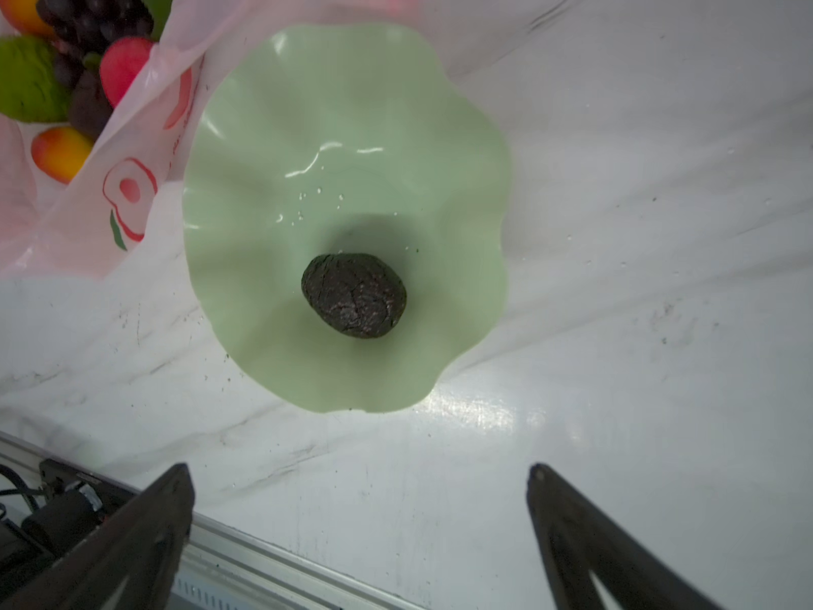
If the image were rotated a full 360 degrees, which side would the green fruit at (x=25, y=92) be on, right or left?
left
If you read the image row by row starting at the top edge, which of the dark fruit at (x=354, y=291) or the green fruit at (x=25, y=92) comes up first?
the green fruit
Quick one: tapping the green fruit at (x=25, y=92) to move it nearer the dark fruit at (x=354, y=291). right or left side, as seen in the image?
left
